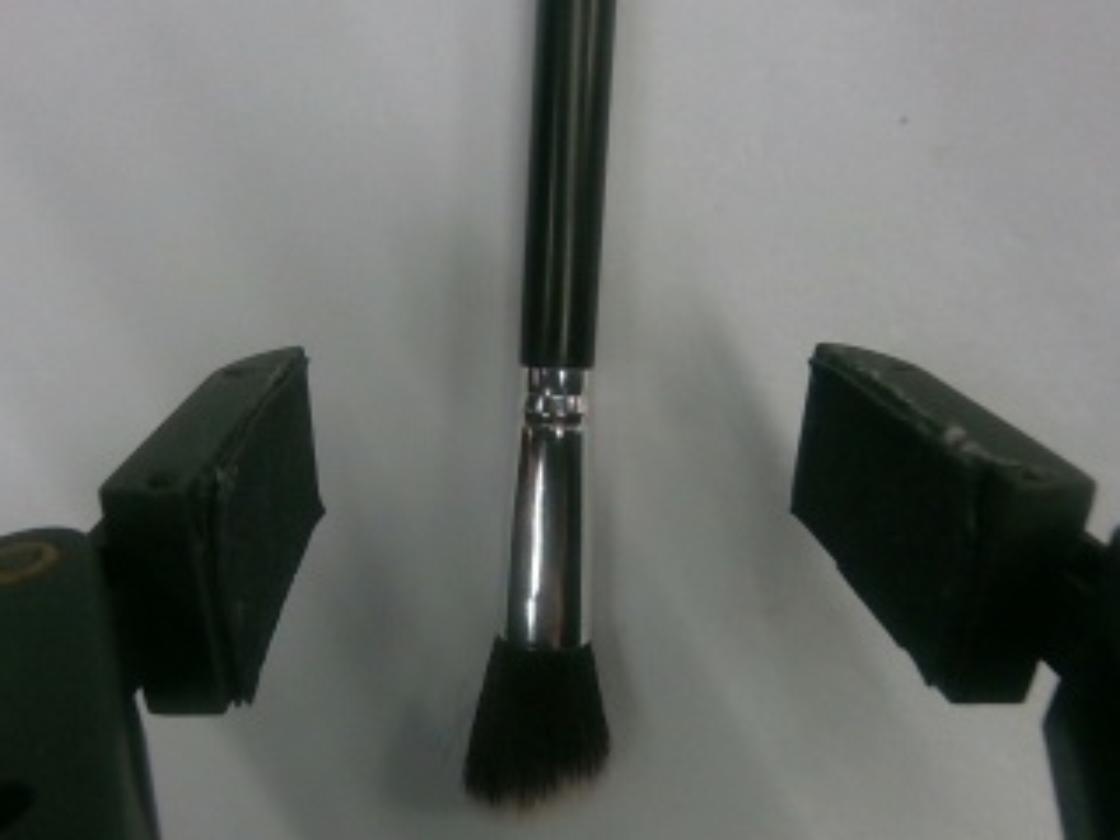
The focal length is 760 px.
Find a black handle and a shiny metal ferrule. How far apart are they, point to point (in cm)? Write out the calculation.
Black handle: at (561, 159), depth: about 11.1 cm
Shiny metal ferrule: at (547, 607), depth: about 12.1 cm
Offset across the image: about 6.8 cm
Depth offset = 12.1 - 11.1 = 1.0 cm
Distance = sqrt(offset across the image^2 + depth offset^2) = sqrt(6.8^2 + 1.0^2) = 6.9 cm
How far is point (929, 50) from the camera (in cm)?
11.2
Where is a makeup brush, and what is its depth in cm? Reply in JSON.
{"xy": [537, 747], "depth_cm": 12.2}
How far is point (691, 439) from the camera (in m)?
0.125
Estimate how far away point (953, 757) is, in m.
0.128
